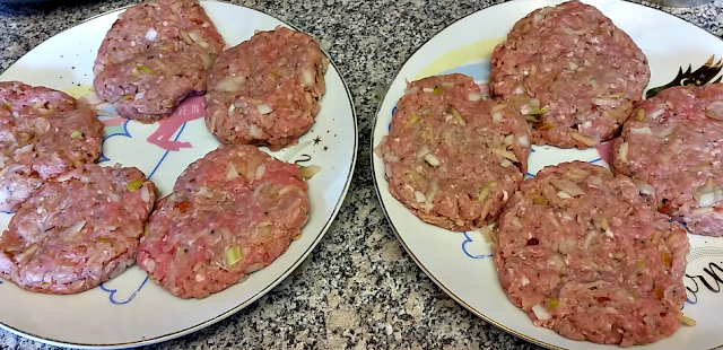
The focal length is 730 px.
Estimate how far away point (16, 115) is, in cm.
48.4
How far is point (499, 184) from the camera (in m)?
0.42
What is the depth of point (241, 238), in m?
0.41
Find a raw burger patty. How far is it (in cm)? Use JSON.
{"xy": [224, 221], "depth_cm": 41.6}
